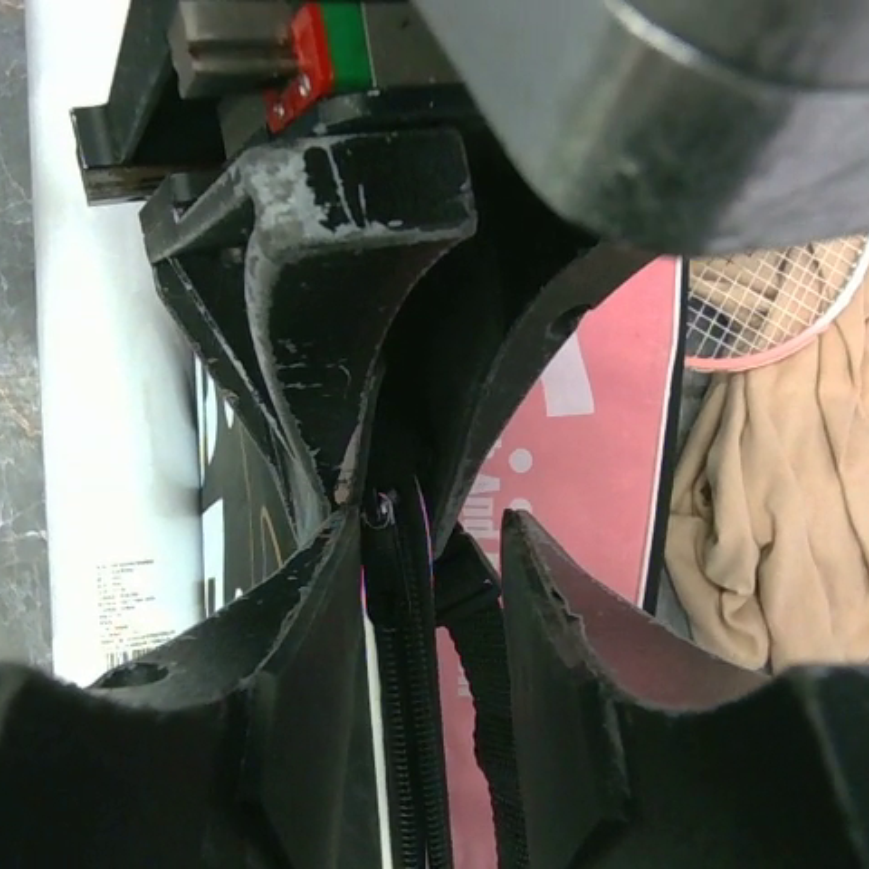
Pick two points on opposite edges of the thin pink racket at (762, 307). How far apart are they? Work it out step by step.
Real span ≈ 9.2 cm
Edge pixels: (687, 319), (852, 295)
Apparent span = √((852 − 687)² + (319 − 295)²) = 167 px
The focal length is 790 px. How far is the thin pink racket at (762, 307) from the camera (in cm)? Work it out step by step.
Distance from the camera = focal length × real span / apparent span = 790 × 9.2 / 167 = 43.5 cm
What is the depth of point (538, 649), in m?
0.10
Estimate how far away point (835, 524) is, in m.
0.42
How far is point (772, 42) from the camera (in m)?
0.04
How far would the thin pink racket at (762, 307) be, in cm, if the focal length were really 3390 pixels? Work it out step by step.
Distance from the camera = focal length × real span / apparent span = 3390 × 9.2 / 167 = 186.8 cm
